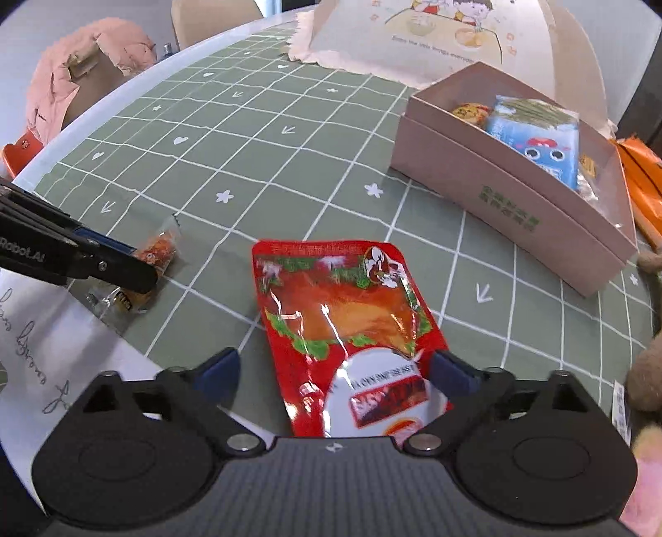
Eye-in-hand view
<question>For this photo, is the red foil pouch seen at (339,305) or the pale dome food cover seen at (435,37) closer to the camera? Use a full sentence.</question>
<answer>Of the two, the red foil pouch seen at (339,305) and the pale dome food cover seen at (435,37), the one nearest the camera is the red foil pouch.</answer>
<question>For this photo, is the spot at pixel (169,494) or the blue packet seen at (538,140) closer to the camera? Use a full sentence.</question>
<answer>Of the two, the spot at pixel (169,494) and the blue packet seen at (538,140), the one nearest the camera is the spot at pixel (169,494).</answer>
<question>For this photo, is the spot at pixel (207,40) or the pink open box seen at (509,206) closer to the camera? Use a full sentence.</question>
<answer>Of the two, the spot at pixel (207,40) and the pink open box seen at (509,206), the one nearest the camera is the pink open box seen at (509,206).</answer>
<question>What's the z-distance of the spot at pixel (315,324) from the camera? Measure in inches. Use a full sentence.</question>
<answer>In camera coordinates, the spot at pixel (315,324) has a depth of 4.8 in.</answer>
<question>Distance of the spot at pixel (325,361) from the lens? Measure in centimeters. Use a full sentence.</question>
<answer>The camera sees the spot at pixel (325,361) at a depth of 11.6 cm.</answer>
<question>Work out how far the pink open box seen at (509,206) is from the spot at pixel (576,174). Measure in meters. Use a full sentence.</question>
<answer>A straight line from the pink open box seen at (509,206) to the spot at pixel (576,174) would be 0.072 m long.</answer>
